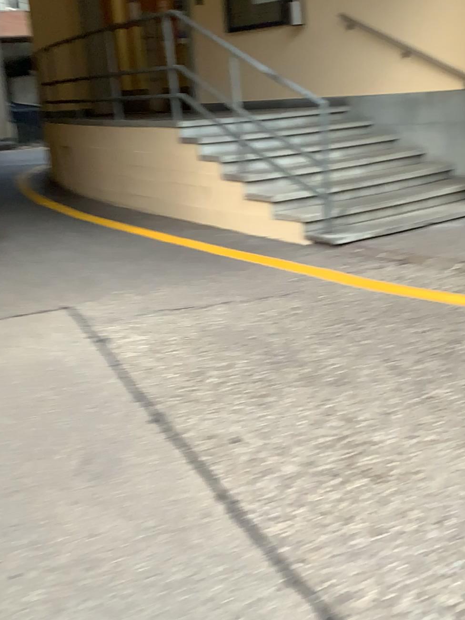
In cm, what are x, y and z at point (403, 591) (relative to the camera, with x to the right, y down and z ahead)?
(47, 77, 207)

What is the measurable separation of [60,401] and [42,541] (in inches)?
39.2

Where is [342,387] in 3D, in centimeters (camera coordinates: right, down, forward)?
(49, 34, 333)

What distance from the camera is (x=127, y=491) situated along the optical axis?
2.64 meters

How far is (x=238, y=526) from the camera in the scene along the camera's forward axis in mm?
2406

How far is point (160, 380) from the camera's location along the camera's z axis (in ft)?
11.4

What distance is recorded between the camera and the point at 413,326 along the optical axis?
13.1ft

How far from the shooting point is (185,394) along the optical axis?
3.33 metres

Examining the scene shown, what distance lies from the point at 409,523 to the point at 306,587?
0.44 meters

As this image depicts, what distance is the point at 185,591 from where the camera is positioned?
2.14 m

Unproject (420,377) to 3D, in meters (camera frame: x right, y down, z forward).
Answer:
(0.85, 0.30, 3.39)

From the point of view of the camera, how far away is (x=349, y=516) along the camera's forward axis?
2.42 m

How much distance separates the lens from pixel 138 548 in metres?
2.34

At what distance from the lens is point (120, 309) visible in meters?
4.43
